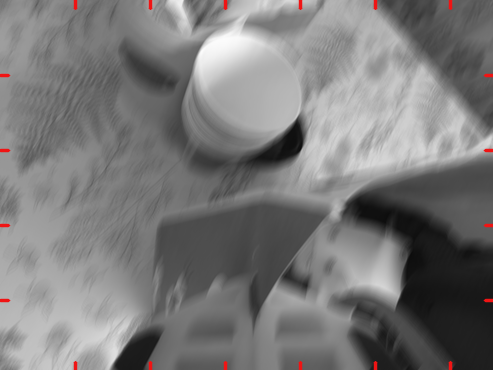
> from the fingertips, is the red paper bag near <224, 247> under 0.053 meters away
Yep.
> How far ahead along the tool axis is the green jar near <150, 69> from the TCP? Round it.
Approximately 0.21 meters.
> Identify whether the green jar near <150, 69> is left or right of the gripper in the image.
Going by the photo, left.
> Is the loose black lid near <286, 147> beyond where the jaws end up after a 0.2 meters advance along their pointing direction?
Yep.
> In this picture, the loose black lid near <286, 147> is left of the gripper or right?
Easy: right.
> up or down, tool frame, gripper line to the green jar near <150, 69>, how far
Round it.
A correction of 0.05 meters up.
